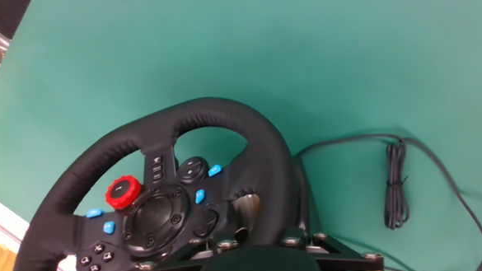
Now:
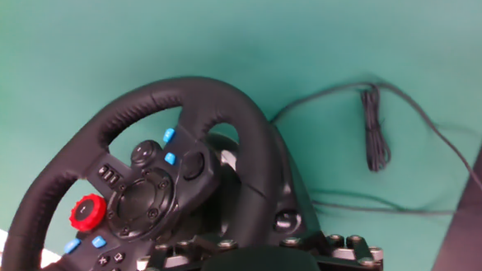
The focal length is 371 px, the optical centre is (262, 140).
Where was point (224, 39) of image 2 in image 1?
[260, 71]
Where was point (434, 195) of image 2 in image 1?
[448, 263]
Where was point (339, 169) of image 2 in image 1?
[353, 217]
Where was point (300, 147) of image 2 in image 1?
[317, 188]
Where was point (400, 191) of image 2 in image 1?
[412, 252]
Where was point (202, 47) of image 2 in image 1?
[237, 75]
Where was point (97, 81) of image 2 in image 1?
[133, 92]
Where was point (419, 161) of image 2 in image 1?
[438, 226]
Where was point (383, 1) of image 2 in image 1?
[425, 58]
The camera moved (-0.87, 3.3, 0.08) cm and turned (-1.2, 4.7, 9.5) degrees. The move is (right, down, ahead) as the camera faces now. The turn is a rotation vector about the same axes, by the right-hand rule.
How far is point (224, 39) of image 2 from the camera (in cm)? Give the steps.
Same point in image 1: (260, 71)
Lens distortion: small
Corrected for the turn = (260, 71) rotated by (1.2, -4.7, -9.5) degrees = (217, 66)
Disparity in y = 66 − 39 = 27 px
Pixels from centre = 66 − 140 = -74 px
Depth = (focal length × move down − pixels from centre × move ahead) / disparity = (371 × 3.3 − (-74) × 0.08) / 27 = (1224.3 − (-5.92)) / 27 = 1230.22 / 27 = 45.6 cm
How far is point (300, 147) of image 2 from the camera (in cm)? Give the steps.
Same point in image 1: (317, 188)
Lens distortion: small
Corrected for the turn = (317, 188) rotated by (1.2, -4.7, -9.5) degrees = (293, 173)
Disparity in y = 173 − 147 = 26 px
Pixels from centre = 173 − 140 = 33 px
Depth = (focal length × move down − pixels from centre × move ahead) / disparity = (371 × 3.3 − 33 × 0.08) / 26 = (1224.3 − 2.64) / 26 = 1221.66 / 26 = 47.0 cm
